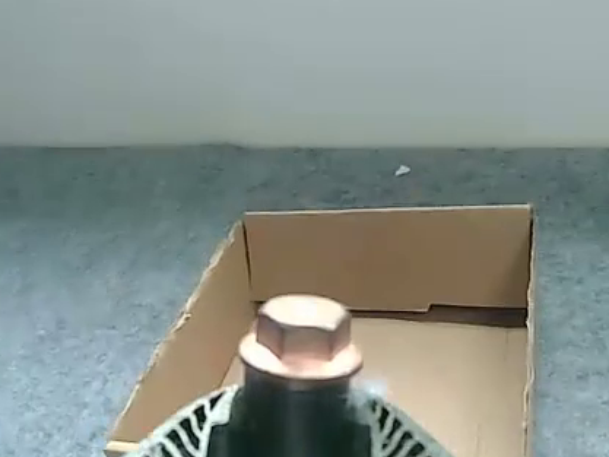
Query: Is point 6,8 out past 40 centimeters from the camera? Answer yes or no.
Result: Yes
